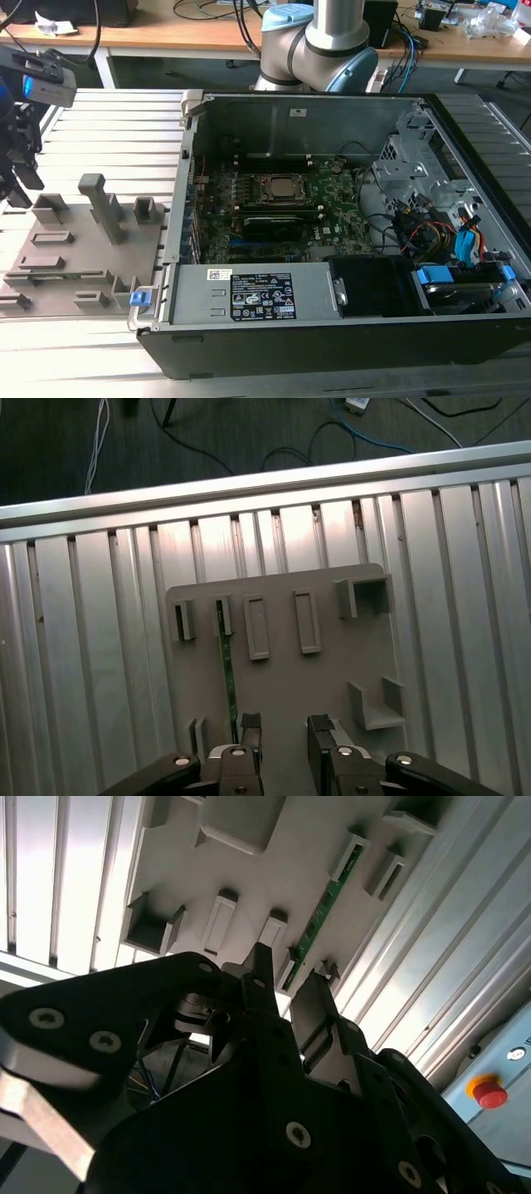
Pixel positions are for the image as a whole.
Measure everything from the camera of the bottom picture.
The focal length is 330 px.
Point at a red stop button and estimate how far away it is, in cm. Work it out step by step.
Position in the image: (484, 1091)
Endpoints: (478, 1075), (493, 1108)
Span in the image = √((493 − 478)² + (1108 − 1075)²) = 36 px
Actual span ≈ 3.5 cm
Distance = focal length × actual span ÷ span in the image = 330 × 3.5 ÷ 36 = 32.1 cm
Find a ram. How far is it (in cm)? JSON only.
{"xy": [326, 899], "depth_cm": 27.4}
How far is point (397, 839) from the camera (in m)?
0.260
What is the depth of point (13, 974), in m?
0.338
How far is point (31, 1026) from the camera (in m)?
0.066
